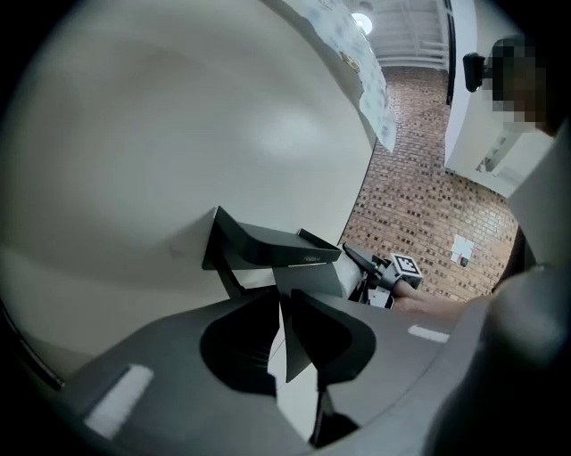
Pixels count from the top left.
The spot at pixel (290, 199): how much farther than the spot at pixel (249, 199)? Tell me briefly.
It's 2.0 inches farther away.

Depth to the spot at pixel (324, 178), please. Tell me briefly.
11.1 inches or so.

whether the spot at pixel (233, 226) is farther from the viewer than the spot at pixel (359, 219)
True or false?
false

